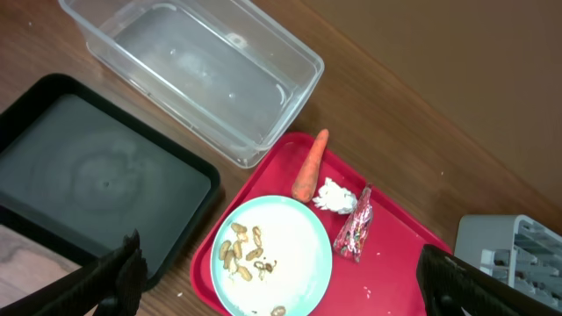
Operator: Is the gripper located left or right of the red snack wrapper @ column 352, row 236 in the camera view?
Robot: Left.
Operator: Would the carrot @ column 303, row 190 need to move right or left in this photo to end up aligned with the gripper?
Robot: Left.
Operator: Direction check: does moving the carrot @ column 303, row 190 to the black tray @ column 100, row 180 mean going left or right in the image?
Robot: Left.
